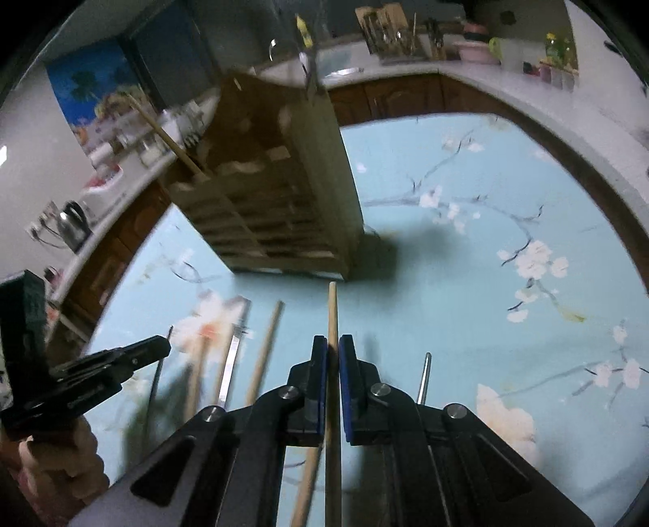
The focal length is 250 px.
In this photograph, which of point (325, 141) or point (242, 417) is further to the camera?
point (325, 141)

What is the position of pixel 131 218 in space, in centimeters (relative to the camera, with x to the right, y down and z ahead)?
(-93.1, -28.0, 87.8)

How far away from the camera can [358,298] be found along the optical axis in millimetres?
192

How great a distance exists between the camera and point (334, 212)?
16.9 cm

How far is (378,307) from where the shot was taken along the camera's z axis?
181 millimetres

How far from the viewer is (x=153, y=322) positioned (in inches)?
10.15

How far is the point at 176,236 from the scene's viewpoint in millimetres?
385

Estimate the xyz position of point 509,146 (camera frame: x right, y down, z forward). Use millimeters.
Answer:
(272, -199, 264)

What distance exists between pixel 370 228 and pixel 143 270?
0.40 meters

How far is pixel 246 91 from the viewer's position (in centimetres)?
15.1

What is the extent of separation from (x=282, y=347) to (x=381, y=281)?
9.3 centimetres

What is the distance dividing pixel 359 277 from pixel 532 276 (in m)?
0.15

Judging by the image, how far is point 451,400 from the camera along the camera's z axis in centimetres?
12.4

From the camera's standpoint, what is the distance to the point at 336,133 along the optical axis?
0.520 feet

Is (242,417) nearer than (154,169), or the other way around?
(242,417)

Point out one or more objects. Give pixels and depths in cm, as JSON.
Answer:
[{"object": "wooden chopstick", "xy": [333, 312], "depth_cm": 14.0}]

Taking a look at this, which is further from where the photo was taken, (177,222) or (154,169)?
(154,169)

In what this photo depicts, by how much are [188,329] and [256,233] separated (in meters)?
0.13
